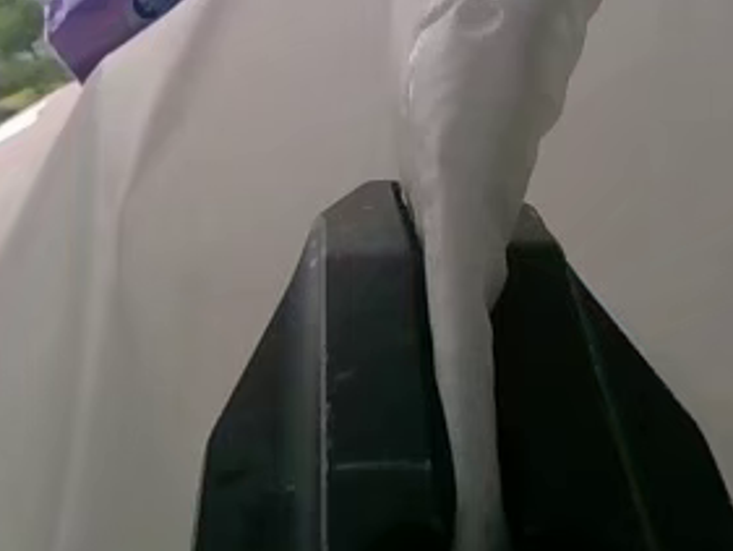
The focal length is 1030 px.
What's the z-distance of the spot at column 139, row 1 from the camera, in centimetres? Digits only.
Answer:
51.6
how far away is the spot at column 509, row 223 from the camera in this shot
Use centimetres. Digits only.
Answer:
7.6
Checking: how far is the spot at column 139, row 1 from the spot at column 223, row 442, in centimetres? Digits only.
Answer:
48.6
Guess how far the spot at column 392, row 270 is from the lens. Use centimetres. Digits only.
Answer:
7.2
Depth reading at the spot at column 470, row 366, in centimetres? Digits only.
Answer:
6.8
